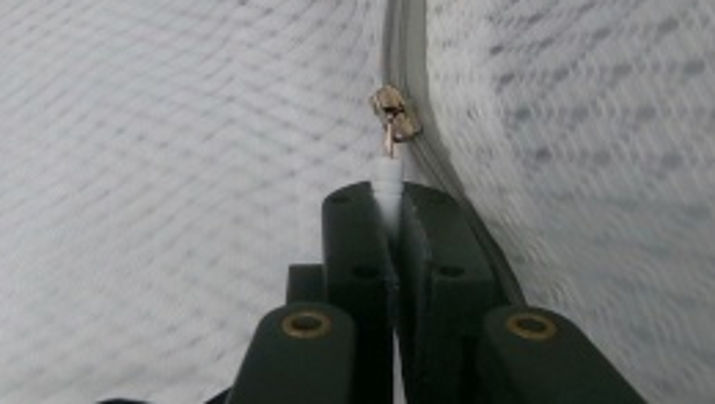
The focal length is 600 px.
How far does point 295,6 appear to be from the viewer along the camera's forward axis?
18.1 cm

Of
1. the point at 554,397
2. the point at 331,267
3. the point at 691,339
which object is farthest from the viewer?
the point at 691,339

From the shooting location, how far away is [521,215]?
138 mm

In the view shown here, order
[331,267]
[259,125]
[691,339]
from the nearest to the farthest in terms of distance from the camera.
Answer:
[331,267], [691,339], [259,125]

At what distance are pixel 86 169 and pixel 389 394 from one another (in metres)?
0.13

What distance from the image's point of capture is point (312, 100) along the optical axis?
16.9 cm

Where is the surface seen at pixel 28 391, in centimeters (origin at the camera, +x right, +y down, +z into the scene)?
(-8.4, 4.8, 14.6)

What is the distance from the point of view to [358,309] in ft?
0.28

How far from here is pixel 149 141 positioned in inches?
6.92

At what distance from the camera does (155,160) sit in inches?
6.77

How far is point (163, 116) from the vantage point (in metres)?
0.18

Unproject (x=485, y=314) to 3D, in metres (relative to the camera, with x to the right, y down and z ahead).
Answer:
(0.018, 0.016, 0.083)

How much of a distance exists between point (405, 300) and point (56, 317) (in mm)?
105

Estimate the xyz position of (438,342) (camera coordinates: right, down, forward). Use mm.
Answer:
(11, 20, 83)

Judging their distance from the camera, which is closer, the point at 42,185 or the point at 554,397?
the point at 554,397

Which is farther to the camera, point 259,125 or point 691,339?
point 259,125

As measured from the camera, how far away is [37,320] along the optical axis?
0.15m

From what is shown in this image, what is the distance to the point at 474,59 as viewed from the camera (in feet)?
0.50

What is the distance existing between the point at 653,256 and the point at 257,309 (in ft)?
0.29

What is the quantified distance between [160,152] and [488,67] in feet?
0.31

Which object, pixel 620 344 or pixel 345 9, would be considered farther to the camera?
pixel 345 9

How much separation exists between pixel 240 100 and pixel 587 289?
107 mm
